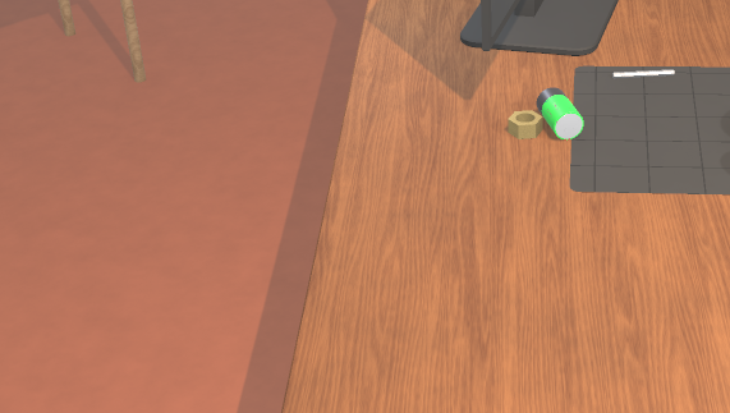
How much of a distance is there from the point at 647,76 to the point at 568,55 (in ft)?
0.352

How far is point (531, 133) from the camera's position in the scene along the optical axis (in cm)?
140.6

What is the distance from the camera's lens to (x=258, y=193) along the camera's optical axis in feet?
9.035

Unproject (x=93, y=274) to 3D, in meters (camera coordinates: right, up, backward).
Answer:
(-0.514, -0.128, -2.544)

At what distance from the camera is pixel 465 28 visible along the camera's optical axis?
1.635 metres

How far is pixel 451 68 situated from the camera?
1566 millimetres

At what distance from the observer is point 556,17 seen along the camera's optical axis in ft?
5.401

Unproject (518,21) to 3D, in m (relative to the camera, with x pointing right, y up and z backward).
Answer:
(0.191, 0.231, -1.644)

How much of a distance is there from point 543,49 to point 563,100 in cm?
18.7

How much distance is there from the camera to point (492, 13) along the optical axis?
1407mm

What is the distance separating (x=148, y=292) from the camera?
97.61 inches

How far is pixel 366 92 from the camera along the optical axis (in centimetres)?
152.8
